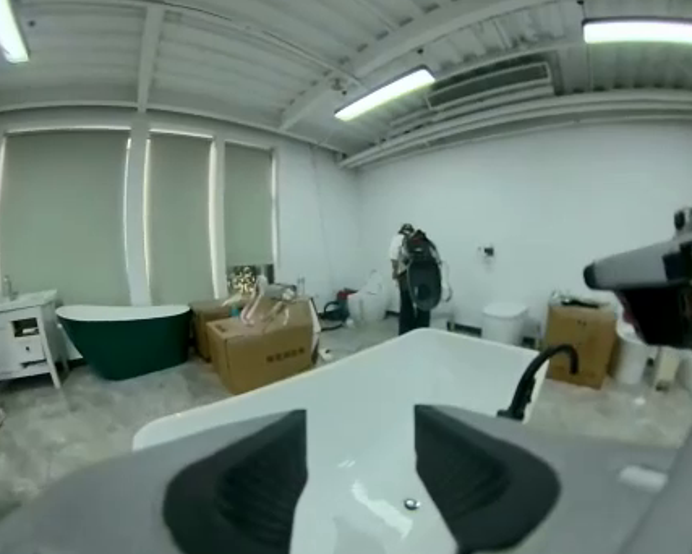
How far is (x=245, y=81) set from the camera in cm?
214.9

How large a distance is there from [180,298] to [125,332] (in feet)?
3.419

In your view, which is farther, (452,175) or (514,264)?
(452,175)

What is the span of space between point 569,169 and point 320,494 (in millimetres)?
3454

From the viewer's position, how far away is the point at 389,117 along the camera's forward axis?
3.037m

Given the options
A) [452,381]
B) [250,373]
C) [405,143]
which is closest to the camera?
[452,381]

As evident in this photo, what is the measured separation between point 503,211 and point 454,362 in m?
2.231

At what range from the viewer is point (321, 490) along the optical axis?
0.767 metres

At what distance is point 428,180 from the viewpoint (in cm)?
325.9

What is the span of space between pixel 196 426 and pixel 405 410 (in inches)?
41.38

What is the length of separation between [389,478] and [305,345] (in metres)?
1.357

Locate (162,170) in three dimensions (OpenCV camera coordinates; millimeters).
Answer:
(-2137, -1259, 2385)

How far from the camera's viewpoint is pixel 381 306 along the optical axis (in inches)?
140.04

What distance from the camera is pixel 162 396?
153.2cm

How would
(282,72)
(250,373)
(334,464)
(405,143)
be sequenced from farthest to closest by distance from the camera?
(405,143) → (282,72) → (250,373) → (334,464)

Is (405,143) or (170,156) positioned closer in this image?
(170,156)

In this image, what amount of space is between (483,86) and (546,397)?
9.341ft

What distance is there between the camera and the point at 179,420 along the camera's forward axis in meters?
0.587

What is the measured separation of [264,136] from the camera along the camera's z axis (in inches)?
122.97

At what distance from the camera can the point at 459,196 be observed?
297.0cm

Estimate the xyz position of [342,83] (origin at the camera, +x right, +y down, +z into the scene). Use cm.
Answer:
(-3.9, -174.9, 189.7)

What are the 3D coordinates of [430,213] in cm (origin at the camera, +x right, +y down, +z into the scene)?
(118.2, -91.3, 330.4)

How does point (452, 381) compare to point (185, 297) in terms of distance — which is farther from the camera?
point (185, 297)
